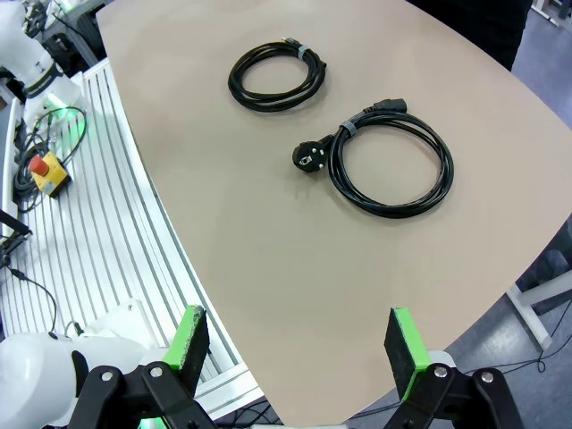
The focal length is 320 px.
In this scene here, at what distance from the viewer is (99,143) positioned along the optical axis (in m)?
0.68

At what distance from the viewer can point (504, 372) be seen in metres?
0.96

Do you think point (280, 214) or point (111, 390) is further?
point (280, 214)

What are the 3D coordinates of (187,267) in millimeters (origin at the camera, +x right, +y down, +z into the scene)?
(-169, 76, 520)

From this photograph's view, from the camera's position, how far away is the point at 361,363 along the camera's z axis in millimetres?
299

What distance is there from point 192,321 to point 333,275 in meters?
0.24

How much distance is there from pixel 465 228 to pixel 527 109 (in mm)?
264

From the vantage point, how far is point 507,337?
1009 mm

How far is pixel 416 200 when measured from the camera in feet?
1.18

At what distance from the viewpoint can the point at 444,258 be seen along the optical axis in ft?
1.08

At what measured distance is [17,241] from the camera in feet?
1.82

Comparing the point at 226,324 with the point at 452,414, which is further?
the point at 226,324

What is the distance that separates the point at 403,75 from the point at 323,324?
0.38 meters

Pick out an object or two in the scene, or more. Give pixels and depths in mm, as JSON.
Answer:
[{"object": "plug", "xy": [309, 156], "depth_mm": 375}, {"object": "banded coil", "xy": [278, 75], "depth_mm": 472}]

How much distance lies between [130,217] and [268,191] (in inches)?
13.48

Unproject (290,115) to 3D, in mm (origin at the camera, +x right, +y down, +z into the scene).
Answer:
(4, -148, 435)

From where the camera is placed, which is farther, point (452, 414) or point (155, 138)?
point (155, 138)

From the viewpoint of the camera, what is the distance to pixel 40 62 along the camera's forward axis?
59.7 centimetres
